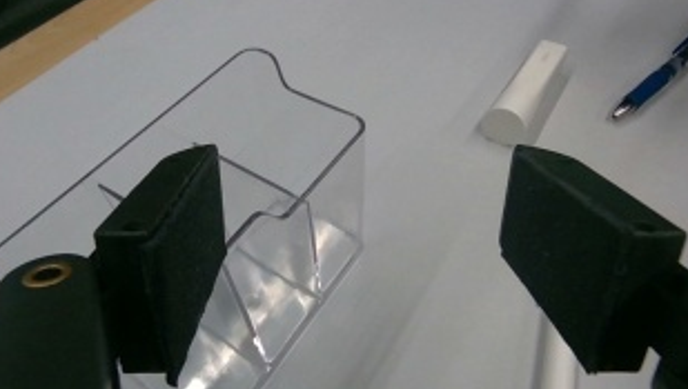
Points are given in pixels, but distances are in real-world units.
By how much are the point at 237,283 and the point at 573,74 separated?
29.2 cm

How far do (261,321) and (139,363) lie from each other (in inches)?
4.59

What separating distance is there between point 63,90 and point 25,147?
0.193ft

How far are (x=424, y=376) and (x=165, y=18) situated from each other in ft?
1.162

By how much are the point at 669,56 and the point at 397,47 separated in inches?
7.56

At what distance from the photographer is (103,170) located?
0.550 ft

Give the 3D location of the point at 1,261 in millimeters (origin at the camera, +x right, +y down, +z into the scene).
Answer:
(-107, 21, 146)

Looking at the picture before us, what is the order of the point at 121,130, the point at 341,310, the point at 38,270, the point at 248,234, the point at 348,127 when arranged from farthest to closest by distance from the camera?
1. the point at 121,130
2. the point at 341,310
3. the point at 348,127
4. the point at 248,234
5. the point at 38,270

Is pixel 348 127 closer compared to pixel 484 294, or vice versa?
pixel 348 127

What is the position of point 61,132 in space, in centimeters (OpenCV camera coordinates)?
(-19.5, -4.3, 32.6)

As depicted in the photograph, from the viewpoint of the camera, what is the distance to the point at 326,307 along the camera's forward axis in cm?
23.9

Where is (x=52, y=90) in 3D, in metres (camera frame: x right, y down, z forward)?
(-0.218, -0.078, 0.354)

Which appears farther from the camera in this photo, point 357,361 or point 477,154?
point 477,154

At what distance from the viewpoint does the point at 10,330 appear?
0.196 feet

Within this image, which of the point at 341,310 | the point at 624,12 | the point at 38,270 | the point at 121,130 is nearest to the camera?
the point at 38,270

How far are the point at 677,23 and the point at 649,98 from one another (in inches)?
3.87

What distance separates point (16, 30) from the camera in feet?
5.241

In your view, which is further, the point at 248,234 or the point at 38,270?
the point at 248,234

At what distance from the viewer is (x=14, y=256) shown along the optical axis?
0.149 meters

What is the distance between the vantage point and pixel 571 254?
0.288 ft

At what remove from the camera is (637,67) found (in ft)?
1.128

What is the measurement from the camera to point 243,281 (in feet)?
0.528

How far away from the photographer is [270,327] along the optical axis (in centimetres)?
20.5
